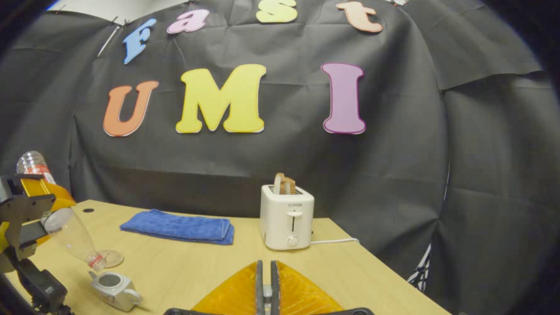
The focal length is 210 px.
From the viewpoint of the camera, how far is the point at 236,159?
739 mm

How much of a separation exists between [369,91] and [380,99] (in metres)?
0.052

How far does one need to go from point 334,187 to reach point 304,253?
33.6 centimetres

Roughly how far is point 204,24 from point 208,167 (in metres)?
0.855

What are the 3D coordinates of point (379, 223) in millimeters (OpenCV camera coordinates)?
(384, 275, 672)

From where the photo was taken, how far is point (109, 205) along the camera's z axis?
2.182ft

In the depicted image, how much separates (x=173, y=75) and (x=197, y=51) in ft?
0.555

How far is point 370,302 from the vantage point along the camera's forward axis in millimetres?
249

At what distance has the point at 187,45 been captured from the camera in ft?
2.518

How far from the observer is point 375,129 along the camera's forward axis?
687mm

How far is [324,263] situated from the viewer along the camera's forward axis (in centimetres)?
41.8

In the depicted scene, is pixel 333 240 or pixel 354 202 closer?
pixel 333 240

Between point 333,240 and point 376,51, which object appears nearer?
point 333,240

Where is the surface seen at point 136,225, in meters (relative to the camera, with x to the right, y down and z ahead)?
(-0.453, 0.236, 0.486)

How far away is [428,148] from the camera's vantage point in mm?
621

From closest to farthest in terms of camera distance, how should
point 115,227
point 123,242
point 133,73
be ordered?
point 123,242, point 115,227, point 133,73

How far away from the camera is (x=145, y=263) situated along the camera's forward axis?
326 mm

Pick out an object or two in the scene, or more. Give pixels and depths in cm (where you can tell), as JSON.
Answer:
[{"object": "white toaster", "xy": [287, 217], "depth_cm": 48.8}, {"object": "coaster", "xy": [110, 256], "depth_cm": 29.7}, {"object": "bottle", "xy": [74, 235]}, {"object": "teapot", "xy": [116, 288]}, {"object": "folded blue towel", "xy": [178, 226], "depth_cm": 54.6}]
